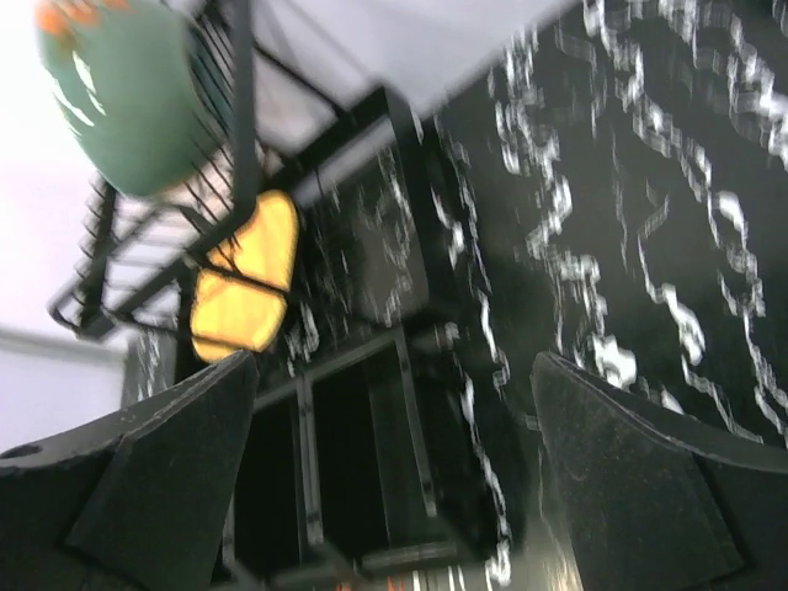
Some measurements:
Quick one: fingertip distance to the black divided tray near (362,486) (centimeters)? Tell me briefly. 31.0 cm in a straight line.
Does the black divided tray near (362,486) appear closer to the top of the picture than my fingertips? No.
